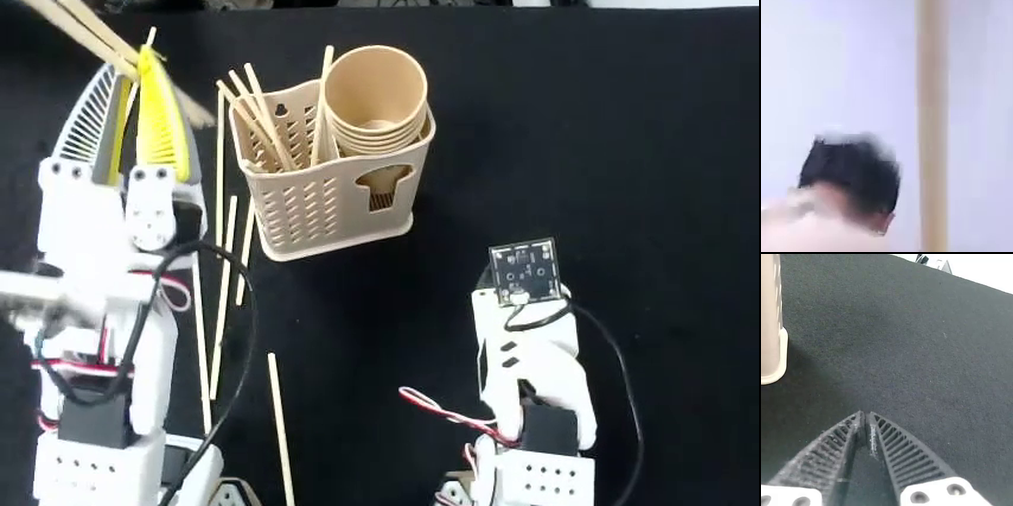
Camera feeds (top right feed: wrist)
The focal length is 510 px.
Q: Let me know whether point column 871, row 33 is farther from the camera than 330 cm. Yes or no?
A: no
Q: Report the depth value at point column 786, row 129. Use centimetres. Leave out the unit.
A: 201.7
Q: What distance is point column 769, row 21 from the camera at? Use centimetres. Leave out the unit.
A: 204.5
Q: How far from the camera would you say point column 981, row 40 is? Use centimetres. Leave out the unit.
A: 164.0
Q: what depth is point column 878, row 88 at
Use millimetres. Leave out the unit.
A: 1967
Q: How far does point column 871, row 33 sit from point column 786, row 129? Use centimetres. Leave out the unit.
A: 48.2
